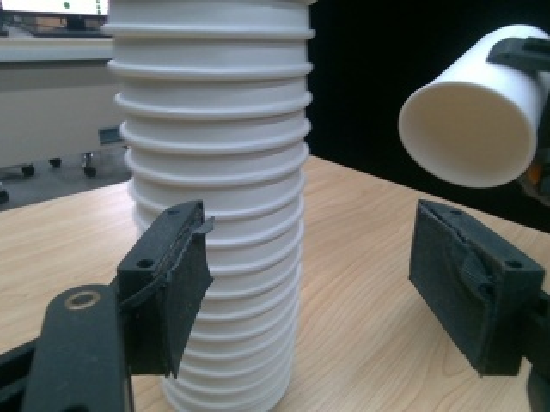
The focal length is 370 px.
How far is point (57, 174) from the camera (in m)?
2.035
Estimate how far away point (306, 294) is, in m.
0.328
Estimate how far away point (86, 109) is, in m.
1.418
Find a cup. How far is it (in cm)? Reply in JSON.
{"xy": [471, 115], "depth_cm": 24.7}
